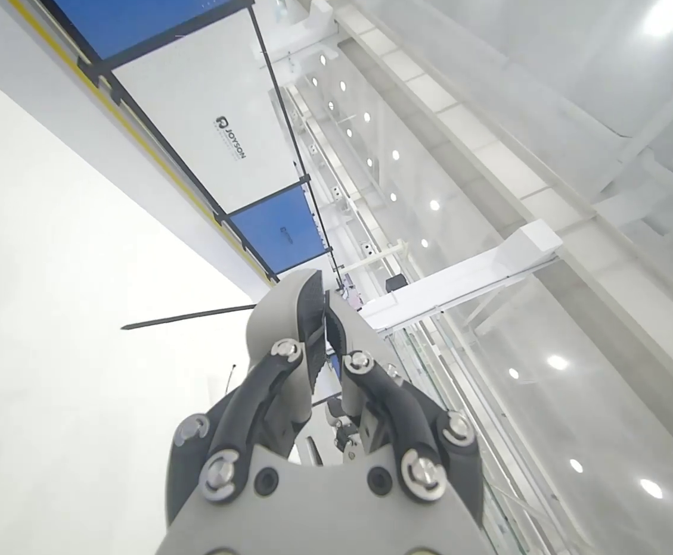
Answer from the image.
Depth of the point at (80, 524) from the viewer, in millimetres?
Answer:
about 181 mm
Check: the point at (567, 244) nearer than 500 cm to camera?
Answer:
yes
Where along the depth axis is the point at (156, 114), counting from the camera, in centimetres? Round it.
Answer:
about 168 cm
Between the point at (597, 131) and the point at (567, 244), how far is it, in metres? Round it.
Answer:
about 0.87 m
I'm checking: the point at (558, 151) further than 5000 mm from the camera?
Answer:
no
